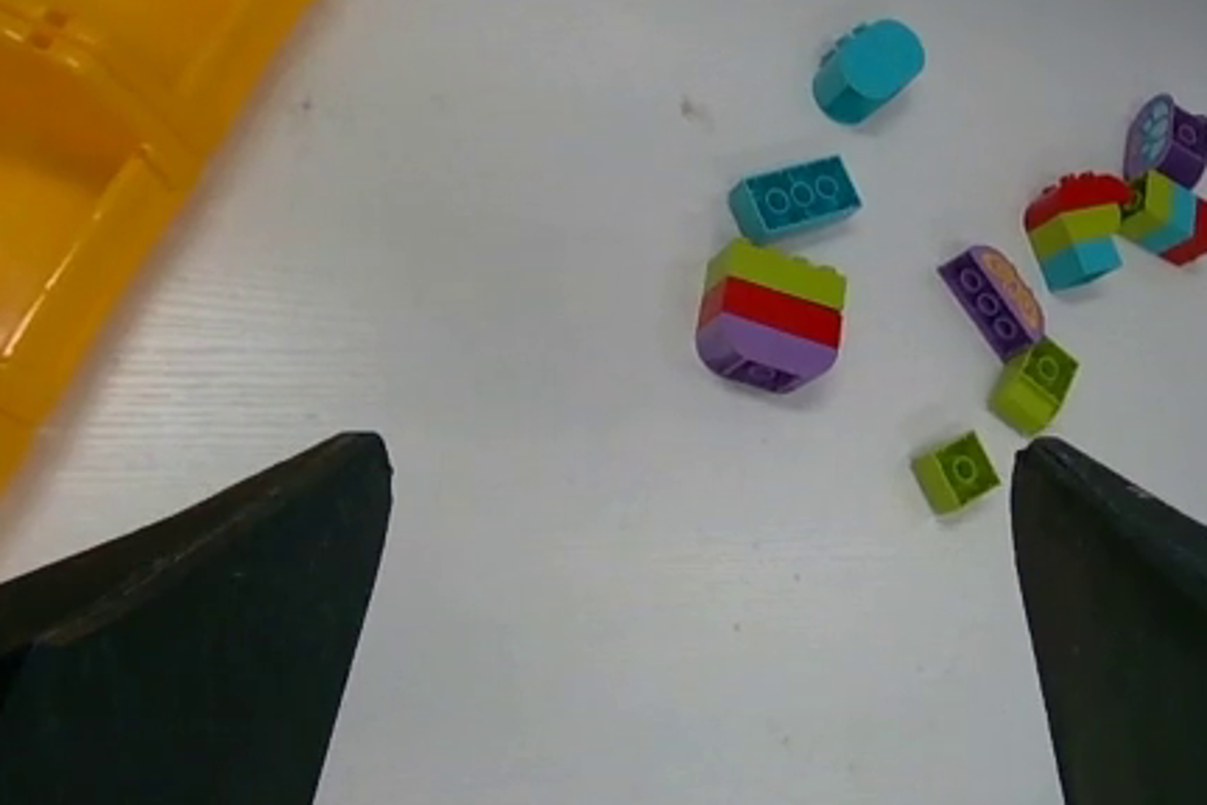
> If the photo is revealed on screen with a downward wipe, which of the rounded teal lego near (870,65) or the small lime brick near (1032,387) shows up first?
the rounded teal lego
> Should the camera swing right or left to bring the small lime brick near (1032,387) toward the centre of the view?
right
